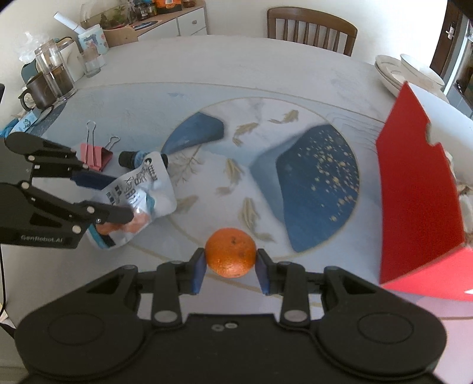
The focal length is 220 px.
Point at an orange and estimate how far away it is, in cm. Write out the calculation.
Location: (230, 250)
Endpoints: (230, 228), (230, 277)
Apparent size = 277 - 228 = 49 px
Actual size: about 3.3 cm
Distance from the camera = focal length * actual size / apparent size = 220 * 3.3 / 49 = 14.8 cm
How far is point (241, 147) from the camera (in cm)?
25.9
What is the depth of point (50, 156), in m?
0.16
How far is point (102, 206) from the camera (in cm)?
15.9
